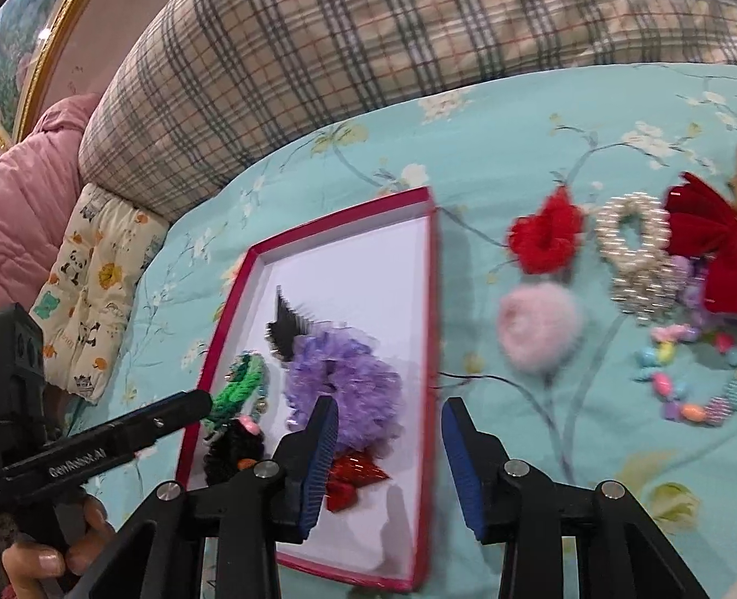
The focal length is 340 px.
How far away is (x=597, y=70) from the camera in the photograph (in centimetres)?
24.6

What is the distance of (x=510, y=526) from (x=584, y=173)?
24.3 cm

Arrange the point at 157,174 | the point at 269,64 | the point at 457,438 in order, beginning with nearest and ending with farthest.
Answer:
1. the point at 457,438
2. the point at 269,64
3. the point at 157,174

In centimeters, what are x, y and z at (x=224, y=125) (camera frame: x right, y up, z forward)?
(-22.4, 27.1, 43.7)

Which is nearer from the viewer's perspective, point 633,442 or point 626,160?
point 633,442

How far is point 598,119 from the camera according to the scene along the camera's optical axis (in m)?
0.216

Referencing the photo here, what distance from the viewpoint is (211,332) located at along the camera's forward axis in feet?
1.186

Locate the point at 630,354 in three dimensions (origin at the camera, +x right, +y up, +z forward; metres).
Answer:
(0.132, -0.026, 0.131)

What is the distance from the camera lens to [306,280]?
0.320 m

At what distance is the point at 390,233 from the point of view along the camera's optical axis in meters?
0.298

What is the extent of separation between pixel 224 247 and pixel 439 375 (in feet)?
1.175

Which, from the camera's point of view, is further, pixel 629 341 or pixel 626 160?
pixel 626 160

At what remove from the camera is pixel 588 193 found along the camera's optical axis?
193 mm

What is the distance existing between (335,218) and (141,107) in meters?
0.442

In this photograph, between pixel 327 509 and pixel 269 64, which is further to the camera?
pixel 269 64

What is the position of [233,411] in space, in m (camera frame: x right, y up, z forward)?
(-0.106, -0.086, 0.238)

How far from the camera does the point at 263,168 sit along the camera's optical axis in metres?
0.456

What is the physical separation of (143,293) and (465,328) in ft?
1.946

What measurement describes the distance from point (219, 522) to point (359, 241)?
0.275 m

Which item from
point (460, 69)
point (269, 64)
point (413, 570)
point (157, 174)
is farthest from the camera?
point (157, 174)

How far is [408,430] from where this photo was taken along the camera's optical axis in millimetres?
187

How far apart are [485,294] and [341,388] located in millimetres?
112

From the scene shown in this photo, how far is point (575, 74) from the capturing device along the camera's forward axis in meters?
0.258
